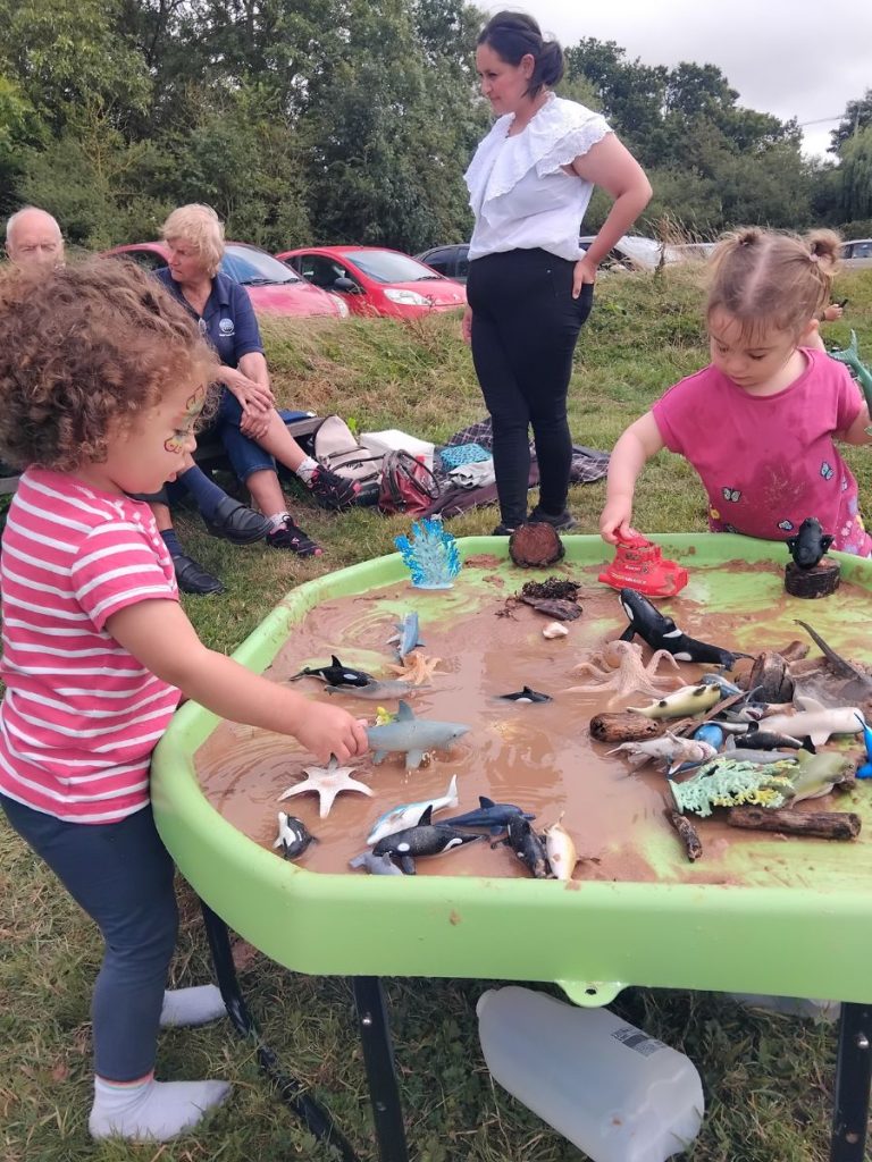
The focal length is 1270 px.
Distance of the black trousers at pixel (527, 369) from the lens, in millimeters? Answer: Somewhere near 4131 mm.
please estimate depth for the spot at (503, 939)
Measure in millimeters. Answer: 2087 mm from the camera.
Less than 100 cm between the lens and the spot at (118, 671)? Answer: No.
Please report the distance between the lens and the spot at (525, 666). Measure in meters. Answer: The camera is 2.854 m from the spot at (525, 666).
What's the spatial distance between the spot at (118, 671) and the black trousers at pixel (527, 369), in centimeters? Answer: It's about 215.3 cm.
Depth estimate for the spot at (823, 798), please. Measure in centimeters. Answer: Estimated at 232.3 cm.
